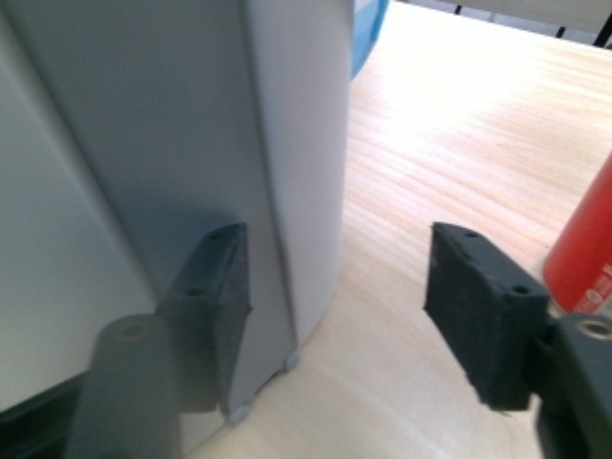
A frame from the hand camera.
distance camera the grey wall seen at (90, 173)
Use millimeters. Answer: The grey wall seen at (90, 173) sits about 77 millimeters away.
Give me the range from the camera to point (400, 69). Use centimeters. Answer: Depth: 35.4 centimeters.
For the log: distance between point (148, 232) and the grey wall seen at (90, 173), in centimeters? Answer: About 1.5 centimeters, straight-line.
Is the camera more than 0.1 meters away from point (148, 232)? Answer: No.
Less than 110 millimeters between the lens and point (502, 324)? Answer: Yes.
